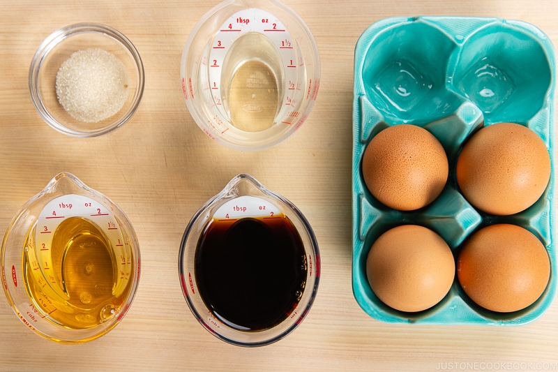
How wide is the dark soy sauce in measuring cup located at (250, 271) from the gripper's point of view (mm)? 52
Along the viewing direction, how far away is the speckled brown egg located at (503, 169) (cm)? 23.3
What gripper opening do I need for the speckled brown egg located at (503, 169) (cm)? 4.1
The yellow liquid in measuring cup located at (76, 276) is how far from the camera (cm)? 27.6
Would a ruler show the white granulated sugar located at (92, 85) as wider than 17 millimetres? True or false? true
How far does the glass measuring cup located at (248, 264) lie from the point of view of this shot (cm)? 26.1
